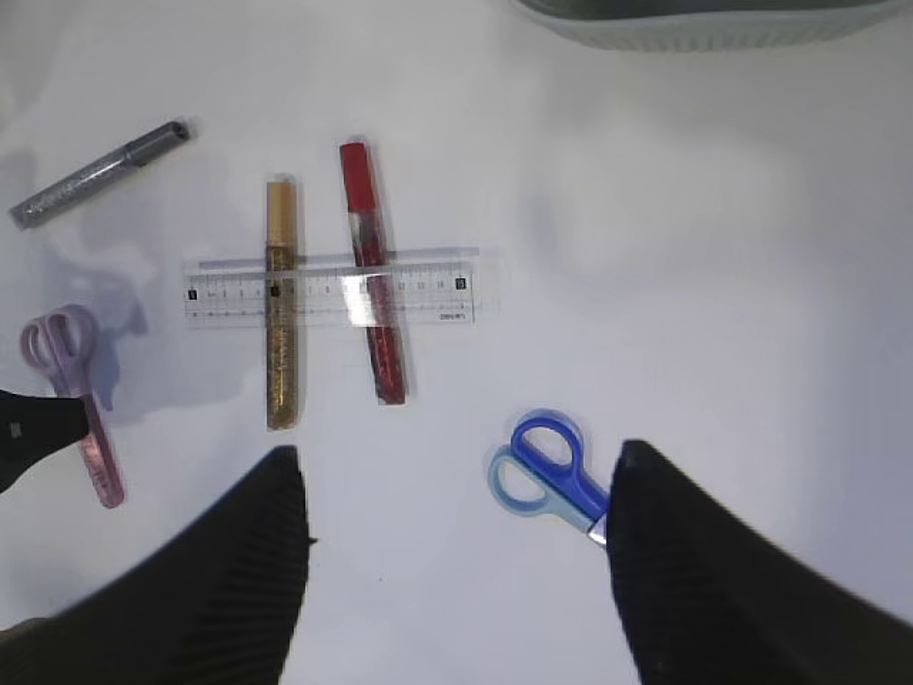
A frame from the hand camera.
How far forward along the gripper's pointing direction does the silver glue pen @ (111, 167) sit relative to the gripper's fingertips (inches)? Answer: about 11.5 inches
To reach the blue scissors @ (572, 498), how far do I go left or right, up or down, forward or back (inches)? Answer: right: 2.3 inches / down: 5.6 inches / forward: 6.4 inches
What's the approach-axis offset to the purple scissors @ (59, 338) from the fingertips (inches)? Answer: about 11.3 inches
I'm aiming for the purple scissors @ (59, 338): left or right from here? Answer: left
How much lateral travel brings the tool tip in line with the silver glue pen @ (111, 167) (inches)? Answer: left: 7.1 inches
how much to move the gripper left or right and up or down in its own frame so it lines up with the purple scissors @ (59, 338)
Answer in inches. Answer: left: 9.1 inches / down: 4.5 inches
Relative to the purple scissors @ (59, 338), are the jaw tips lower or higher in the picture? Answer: lower
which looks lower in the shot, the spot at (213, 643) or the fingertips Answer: the spot at (213, 643)
